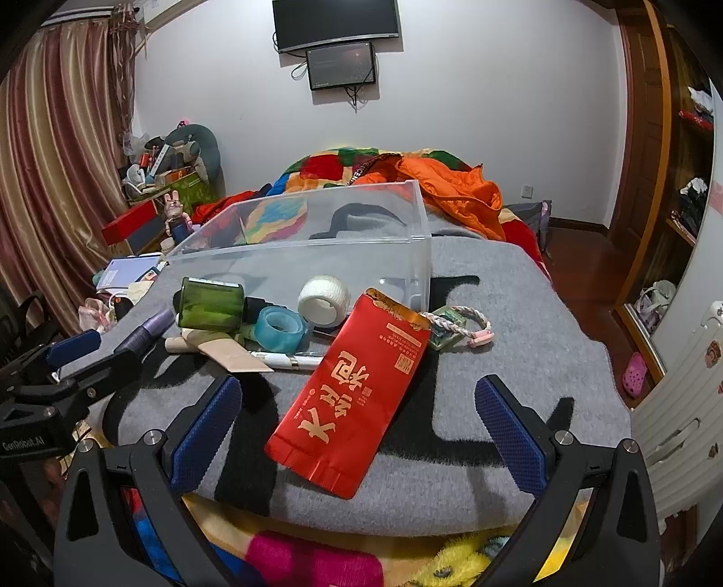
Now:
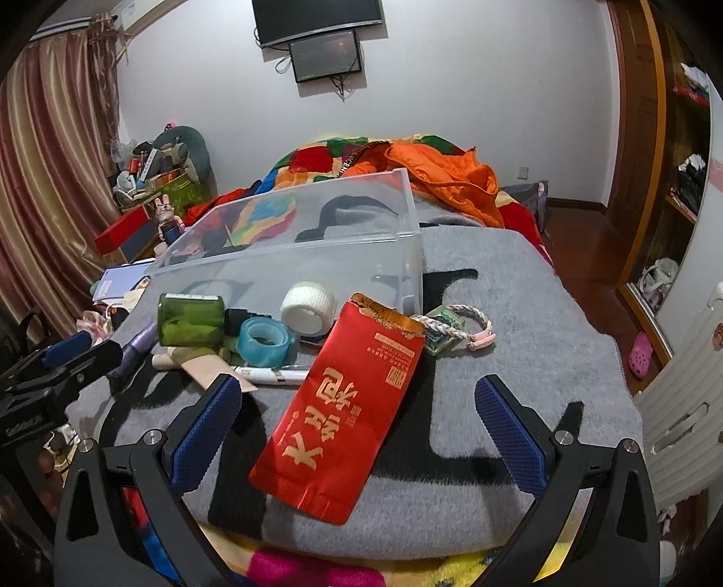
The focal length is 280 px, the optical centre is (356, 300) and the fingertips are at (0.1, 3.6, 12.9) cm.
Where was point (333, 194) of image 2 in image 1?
[344, 201]
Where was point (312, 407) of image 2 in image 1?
[327, 386]
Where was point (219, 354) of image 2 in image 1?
[235, 339]
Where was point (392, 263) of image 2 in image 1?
[402, 266]
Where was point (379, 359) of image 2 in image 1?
[390, 346]
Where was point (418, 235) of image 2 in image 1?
[428, 239]
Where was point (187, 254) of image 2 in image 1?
[198, 249]
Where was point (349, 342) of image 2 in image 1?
[363, 330]
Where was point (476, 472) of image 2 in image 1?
[475, 454]
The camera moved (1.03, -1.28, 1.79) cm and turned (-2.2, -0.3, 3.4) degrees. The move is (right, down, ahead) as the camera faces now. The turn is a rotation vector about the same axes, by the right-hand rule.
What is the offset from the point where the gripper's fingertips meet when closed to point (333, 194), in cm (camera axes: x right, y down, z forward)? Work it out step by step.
Same point in image 1: (344, 201)
Lens distortion: small
Corrected for the turn = (344, 201) rotated by (2.2, 0.3, -3.4) degrees = (339, 190)
Shift in x = 339 - 333 = 6 px, too small to triangulate
Depth by eye ≈ 31.4 cm
Right of the camera ≈ -2.7 cm
Down from the camera ≈ -12.5 cm
From the fingertips = (right, down, depth) - fingertips = (-2.7, -12.5, 31.4) - (0.1, 3.6, 12.9) = (-2.8, -16.1, 18.5) cm
Between the fingers? no
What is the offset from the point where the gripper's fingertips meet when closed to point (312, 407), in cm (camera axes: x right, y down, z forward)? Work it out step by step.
Same point in image 1: (327, 386)
Lens distortion: too large to triangulate
Depth by eye ≈ 14.1 cm
Right of the camera ≈ -2.3 cm
Down from the camera ≈ 5.8 cm
From the fingertips = (right, down, depth) - fingertips = (-2.3, 5.8, 14.1) - (0.1, 3.6, 12.9) = (-2.4, 2.2, 1.2) cm
Between the fingers? no
